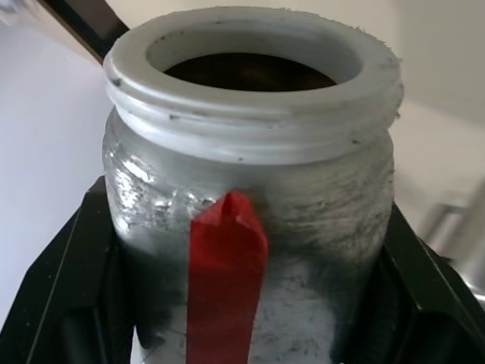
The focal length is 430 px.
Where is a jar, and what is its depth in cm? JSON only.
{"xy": [309, 154], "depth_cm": 5.4}
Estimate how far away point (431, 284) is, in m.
0.06
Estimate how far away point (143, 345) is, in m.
0.08
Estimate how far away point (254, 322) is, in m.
0.06
